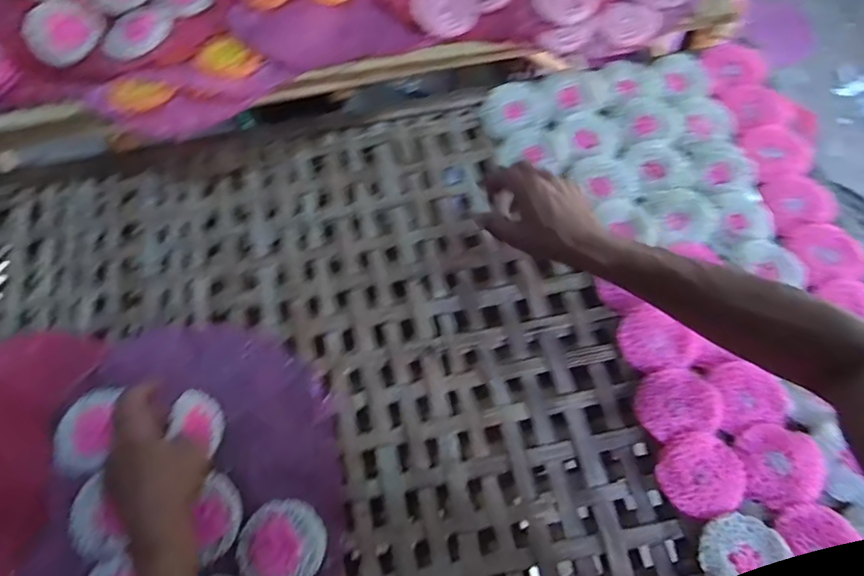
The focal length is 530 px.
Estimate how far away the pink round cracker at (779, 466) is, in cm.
51.7
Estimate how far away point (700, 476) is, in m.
0.514
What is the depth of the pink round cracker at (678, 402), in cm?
54.2
